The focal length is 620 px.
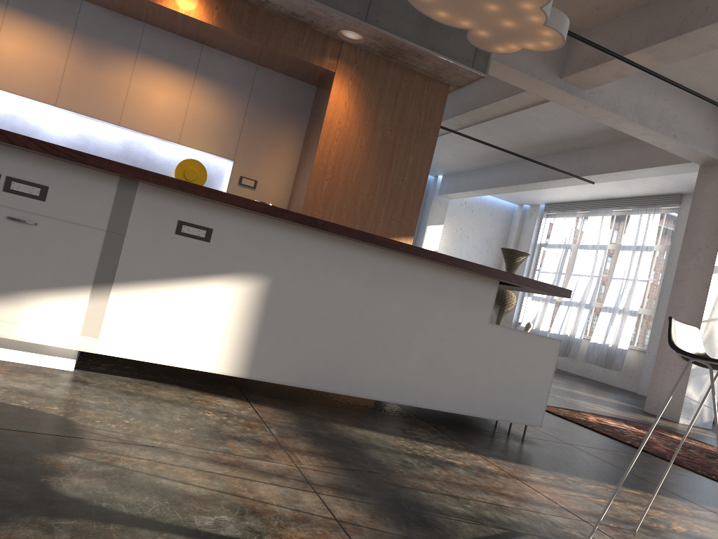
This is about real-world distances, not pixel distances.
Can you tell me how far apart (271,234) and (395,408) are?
1.45 m

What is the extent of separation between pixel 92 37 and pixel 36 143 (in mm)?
3044

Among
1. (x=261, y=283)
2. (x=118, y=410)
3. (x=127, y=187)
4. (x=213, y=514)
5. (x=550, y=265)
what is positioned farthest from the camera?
(x=550, y=265)

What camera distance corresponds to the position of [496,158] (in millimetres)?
12762

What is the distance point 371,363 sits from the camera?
11.0 feet

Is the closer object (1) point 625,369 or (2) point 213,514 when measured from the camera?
(2) point 213,514

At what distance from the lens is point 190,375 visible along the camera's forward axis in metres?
3.38

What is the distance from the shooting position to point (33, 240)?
8.82 feet

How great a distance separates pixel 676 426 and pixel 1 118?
24.6ft

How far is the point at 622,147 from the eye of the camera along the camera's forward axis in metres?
9.91

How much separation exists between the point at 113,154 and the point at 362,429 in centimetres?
373

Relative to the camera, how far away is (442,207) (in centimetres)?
1580

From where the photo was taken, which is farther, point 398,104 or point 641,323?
point 641,323

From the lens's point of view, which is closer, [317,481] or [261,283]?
[317,481]

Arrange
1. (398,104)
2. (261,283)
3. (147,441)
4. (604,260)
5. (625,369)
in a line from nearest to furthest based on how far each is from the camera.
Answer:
(147,441)
(261,283)
(398,104)
(625,369)
(604,260)

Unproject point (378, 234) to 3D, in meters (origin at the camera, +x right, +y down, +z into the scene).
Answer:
(-0.06, -0.43, 5.57)

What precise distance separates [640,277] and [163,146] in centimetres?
1007

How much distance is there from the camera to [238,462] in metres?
2.10

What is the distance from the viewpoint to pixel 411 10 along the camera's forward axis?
5020mm

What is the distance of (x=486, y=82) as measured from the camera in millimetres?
8419

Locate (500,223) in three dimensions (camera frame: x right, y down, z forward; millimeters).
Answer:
(3131, -1623, 16934)

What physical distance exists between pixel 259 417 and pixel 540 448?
1800 millimetres

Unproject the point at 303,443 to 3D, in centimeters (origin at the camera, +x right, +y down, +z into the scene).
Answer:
(-33, 66, 255)
